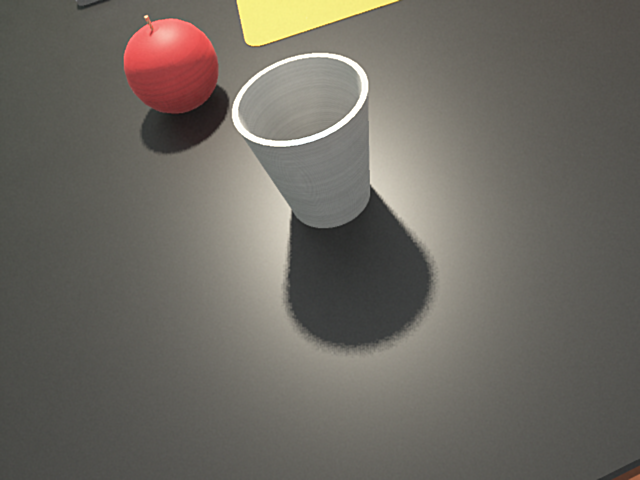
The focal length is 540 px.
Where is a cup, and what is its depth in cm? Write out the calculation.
Pixel: (306, 109)
Endpoints: (299, 56), (302, 221)
Size in pixels = sqrt((302 - 299)**2 + (221 - 56)**2) = 165 px
Actual size ~ 9.4 cm
Depth = focal length * actual size / size in pixels = 540 * 9.4 / 165 = 30.8 cm
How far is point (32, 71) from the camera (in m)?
0.527
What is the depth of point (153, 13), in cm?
54.3
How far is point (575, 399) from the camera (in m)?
0.234
